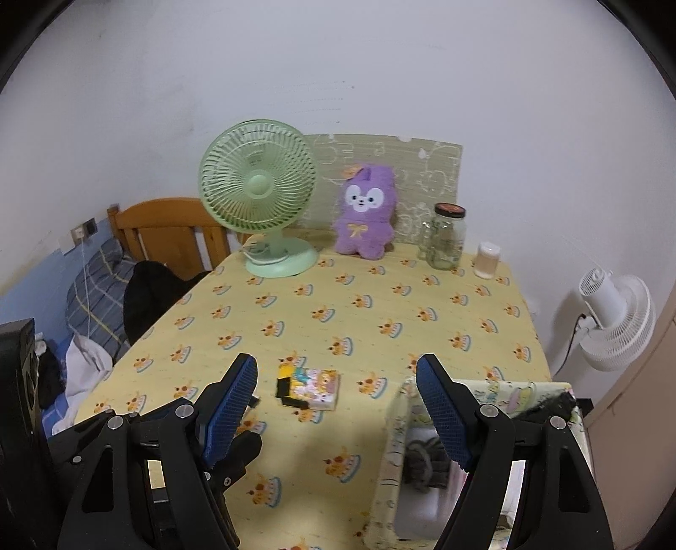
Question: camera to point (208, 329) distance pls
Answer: 413 mm

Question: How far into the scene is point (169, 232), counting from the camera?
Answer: 872 mm

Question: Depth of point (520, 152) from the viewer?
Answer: 443 mm

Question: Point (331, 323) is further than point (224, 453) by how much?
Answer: 354 mm

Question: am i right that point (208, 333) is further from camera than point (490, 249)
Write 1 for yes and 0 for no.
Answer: 0

